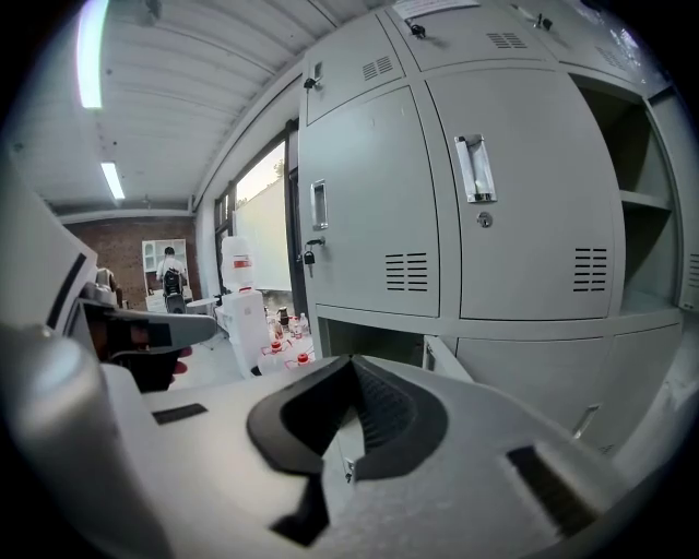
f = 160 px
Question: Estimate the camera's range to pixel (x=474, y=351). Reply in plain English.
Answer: Its depth is about 0.209 meters.

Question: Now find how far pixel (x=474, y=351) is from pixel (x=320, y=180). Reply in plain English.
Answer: Around 0.427 meters.

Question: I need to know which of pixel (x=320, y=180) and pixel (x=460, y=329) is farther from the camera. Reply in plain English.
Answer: Looks like pixel (x=320, y=180).

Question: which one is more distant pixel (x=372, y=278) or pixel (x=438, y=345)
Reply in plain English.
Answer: Pixel (x=372, y=278), I'd say.

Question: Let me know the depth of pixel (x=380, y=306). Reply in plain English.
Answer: Pixel (x=380, y=306) sits about 0.289 meters away.

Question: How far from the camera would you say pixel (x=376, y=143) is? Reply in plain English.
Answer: 0.247 meters or so.

